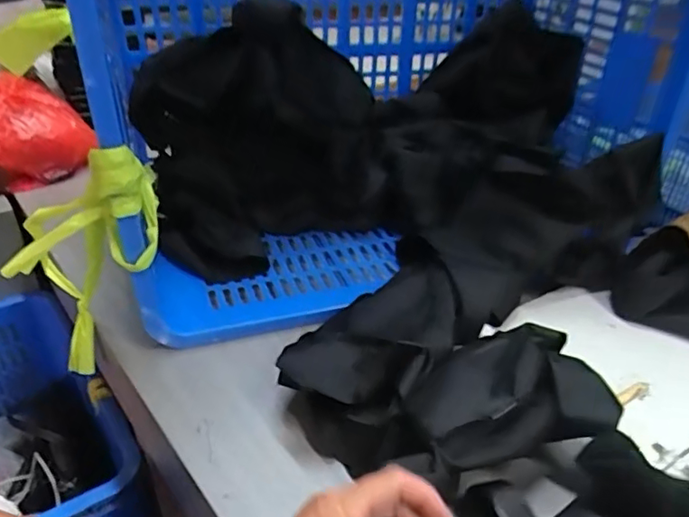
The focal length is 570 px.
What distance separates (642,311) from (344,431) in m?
0.369

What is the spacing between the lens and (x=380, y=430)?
0.431 meters

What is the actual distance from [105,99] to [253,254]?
0.253 metres

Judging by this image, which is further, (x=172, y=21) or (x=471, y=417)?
(x=172, y=21)

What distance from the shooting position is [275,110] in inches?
24.95

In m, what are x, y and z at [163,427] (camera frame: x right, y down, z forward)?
(-0.156, 0.147, 0.490)

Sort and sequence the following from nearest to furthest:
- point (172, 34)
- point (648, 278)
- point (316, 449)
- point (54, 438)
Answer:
point (316, 449)
point (648, 278)
point (172, 34)
point (54, 438)

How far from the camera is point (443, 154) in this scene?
0.722m

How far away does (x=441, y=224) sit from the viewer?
683 mm

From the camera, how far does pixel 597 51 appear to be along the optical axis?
72.1 centimetres

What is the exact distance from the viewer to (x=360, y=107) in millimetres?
692

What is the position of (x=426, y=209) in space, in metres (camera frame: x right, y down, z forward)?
(0.102, -0.060, 0.696)

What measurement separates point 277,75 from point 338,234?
0.213m

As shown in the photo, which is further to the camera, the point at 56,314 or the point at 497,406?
the point at 56,314

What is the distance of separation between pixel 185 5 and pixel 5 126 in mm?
321

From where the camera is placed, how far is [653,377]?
53.7 centimetres

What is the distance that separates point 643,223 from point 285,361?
457 mm

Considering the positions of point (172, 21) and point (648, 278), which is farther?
point (172, 21)

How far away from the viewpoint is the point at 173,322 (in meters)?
0.569

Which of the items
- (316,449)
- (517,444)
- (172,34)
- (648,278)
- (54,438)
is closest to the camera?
(517,444)

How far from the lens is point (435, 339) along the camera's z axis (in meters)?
0.462

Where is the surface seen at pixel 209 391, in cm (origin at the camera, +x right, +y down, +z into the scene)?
(-12.7, 12.6, 53.2)

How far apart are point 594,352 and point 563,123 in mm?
351
